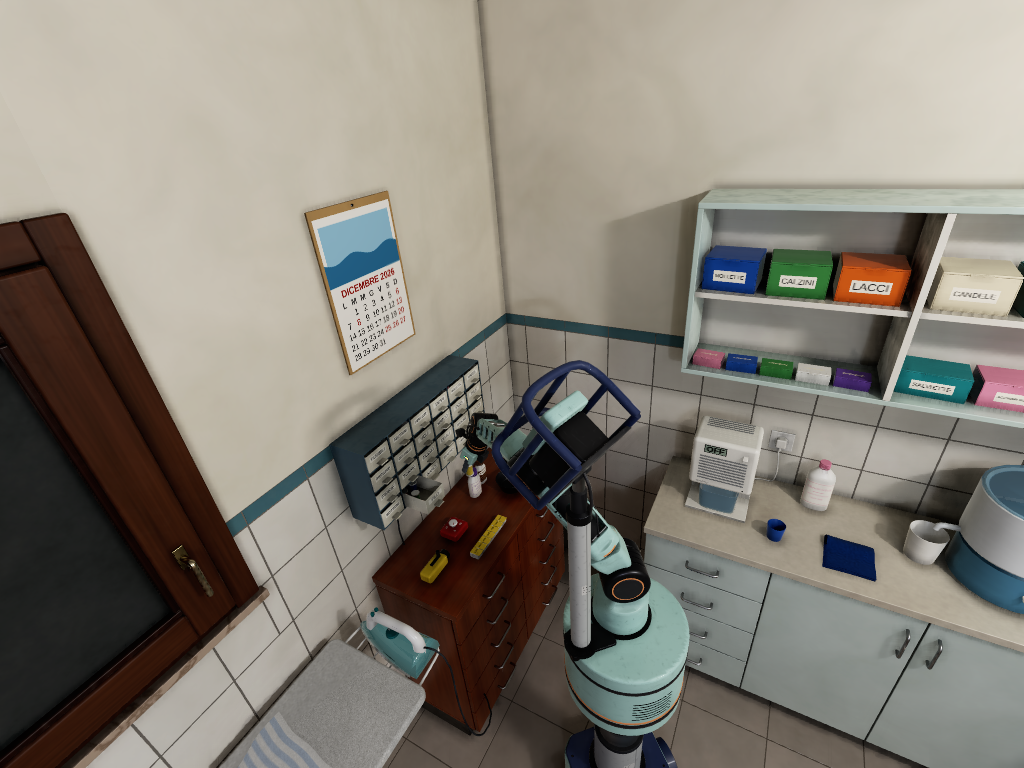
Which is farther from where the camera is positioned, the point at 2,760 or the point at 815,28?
the point at 815,28

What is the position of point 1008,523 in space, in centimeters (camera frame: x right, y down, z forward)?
(141.0, 39.6, 139.7)

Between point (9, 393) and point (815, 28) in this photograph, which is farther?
point (815, 28)

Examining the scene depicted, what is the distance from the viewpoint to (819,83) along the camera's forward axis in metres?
1.394

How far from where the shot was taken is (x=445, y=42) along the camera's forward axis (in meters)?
1.619

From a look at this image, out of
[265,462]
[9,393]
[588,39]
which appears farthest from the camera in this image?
[588,39]

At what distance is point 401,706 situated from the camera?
4.482ft

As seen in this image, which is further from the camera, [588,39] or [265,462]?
[588,39]

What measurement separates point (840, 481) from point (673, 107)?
4.973ft

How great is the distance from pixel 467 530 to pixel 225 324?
1175 millimetres

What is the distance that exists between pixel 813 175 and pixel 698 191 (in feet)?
1.095

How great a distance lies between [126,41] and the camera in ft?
2.917

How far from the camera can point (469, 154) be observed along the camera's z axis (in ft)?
6.041

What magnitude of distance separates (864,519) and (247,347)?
213.8cm

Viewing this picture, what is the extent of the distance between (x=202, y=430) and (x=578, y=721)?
1.919 m

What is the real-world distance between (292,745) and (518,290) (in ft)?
5.771

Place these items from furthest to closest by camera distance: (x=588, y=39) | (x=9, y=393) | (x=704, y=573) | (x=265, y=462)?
(x=704, y=573), (x=588, y=39), (x=265, y=462), (x=9, y=393)

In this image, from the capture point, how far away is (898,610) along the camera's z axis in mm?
1531

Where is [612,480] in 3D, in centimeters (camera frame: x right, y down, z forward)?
(50.6, 48.6, 247.9)

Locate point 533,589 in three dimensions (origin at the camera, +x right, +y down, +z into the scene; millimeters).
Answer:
(99, 946, 2265)

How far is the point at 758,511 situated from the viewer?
1.903 meters

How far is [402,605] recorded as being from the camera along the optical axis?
177.8cm

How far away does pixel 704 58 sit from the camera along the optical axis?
4.898 ft
